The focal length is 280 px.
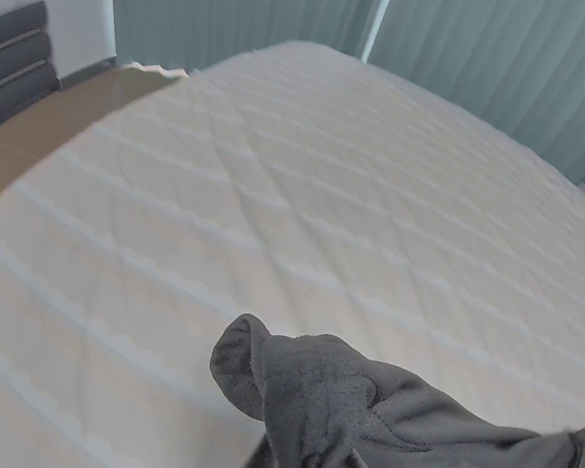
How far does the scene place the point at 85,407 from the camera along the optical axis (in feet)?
0.519

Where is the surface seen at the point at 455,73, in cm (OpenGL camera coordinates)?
(76.4, 79.9, -118.4)

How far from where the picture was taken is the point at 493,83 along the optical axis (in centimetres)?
113.9

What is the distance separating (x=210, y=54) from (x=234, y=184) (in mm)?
1584

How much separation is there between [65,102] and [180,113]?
154.1 cm

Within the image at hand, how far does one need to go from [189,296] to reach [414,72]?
1490 millimetres

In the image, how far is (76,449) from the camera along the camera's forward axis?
0.446ft

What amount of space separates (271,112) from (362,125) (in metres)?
0.192

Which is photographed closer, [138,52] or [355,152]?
[355,152]

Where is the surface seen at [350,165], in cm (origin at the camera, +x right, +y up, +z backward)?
(9.2, 11.0, -45.2)

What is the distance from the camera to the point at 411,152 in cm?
55.4

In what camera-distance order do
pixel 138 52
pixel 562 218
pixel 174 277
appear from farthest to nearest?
pixel 138 52 → pixel 562 218 → pixel 174 277

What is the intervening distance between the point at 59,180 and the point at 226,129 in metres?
0.253

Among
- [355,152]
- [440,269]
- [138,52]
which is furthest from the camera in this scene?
[138,52]

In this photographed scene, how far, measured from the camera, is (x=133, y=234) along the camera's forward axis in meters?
0.276

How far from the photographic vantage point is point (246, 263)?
280 mm

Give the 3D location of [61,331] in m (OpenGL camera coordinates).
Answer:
(-0.196, -0.074, -0.191)

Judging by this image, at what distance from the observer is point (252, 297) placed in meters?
0.256

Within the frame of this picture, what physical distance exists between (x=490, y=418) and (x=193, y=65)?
201.5 cm

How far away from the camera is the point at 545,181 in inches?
30.70

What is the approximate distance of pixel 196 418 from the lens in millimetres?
175

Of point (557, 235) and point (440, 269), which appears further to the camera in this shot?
point (557, 235)

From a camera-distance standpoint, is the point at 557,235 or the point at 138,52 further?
the point at 138,52
